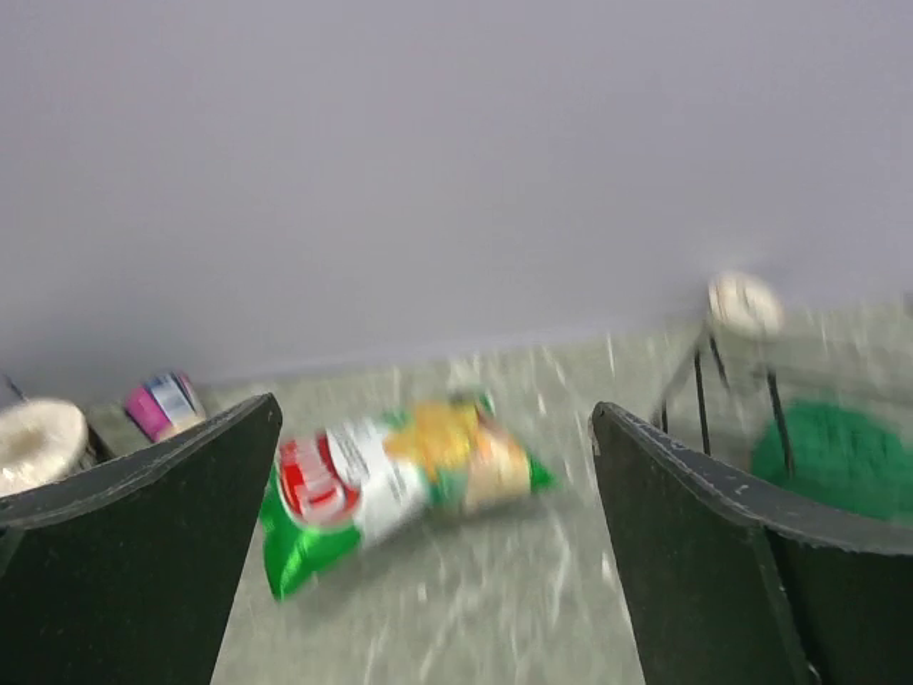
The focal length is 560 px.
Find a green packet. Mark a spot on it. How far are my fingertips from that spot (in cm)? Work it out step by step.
Where the fingertips would meet: pixel (432, 412), depth ≈ 14.9 cm
Green packet: pixel (347, 485), depth ≈ 46.2 cm
Ahead = object depth - fingertip depth = 46.2 - 14.9 = 31.3 cm
Right of the fingertips ≈ -8.3 cm
Down from the fingertips ≈ 9.8 cm
Straight-line distance = sqrt(ahead^2 + right^2 + down^2) = sqrt(31.3^2 + (-8.3)^2 + 9.8^2) = 33.8 cm
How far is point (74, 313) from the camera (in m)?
0.523
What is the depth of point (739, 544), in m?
0.072
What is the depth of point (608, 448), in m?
0.133
